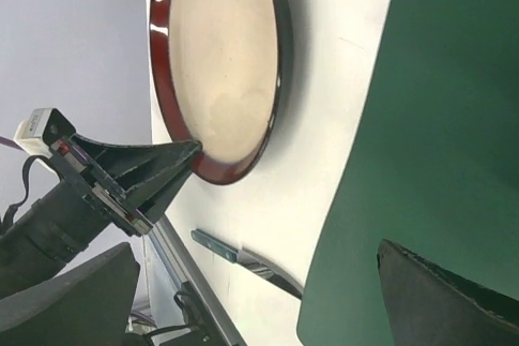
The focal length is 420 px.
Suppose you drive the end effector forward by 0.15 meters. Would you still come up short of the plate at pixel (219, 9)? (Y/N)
Y
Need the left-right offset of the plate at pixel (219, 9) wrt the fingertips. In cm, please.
left by 3.0
